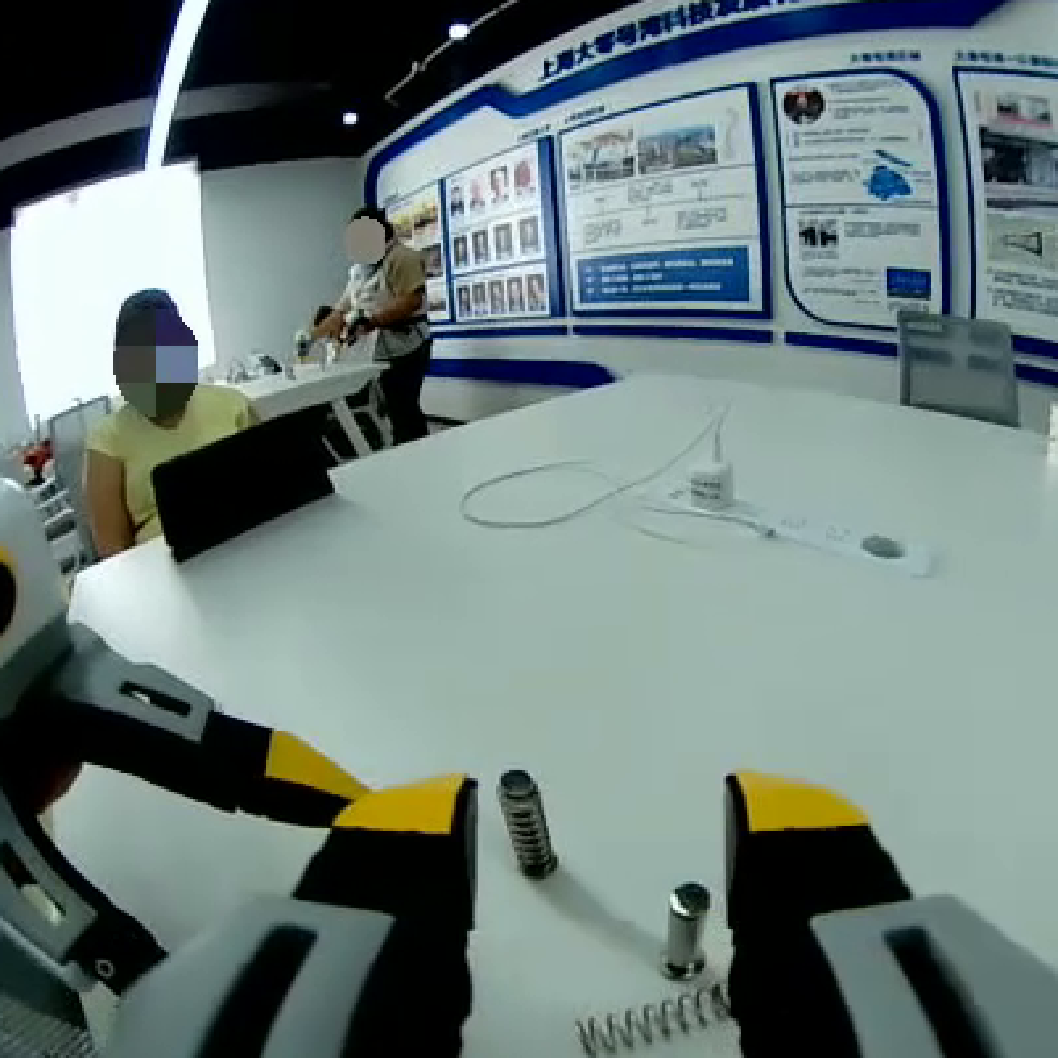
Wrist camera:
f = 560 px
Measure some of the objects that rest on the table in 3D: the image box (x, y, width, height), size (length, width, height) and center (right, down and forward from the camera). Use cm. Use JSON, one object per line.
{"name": "metal cylindrical pin", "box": [660, 881, 52, 100], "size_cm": [1.4, 1.1, 5.9], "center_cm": [4.4, 13.1, 13.6]}
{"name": "metal cylindrical pin", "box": [499, 770, 60, 109], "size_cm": [1.2, 1.2, 5.8], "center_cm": [-0.2, 11.5, 18.7]}

